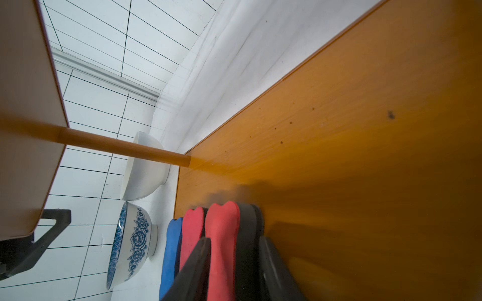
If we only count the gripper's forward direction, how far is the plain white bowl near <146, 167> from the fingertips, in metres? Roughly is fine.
about 0.17 m
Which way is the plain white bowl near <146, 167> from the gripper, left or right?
left
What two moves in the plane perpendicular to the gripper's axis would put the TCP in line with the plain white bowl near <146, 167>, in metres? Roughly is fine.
left 0.15 m; down 0.06 m
